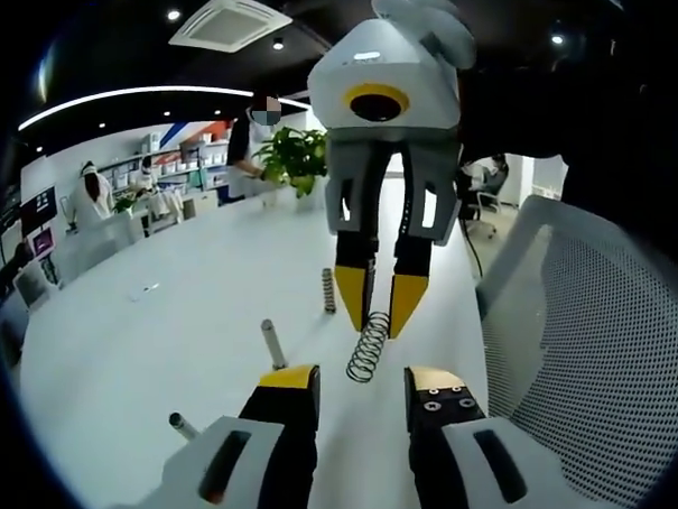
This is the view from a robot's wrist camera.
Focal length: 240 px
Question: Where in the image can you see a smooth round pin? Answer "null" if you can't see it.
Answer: (274,343)

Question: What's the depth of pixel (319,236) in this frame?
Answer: Approx. 59.0 centimetres

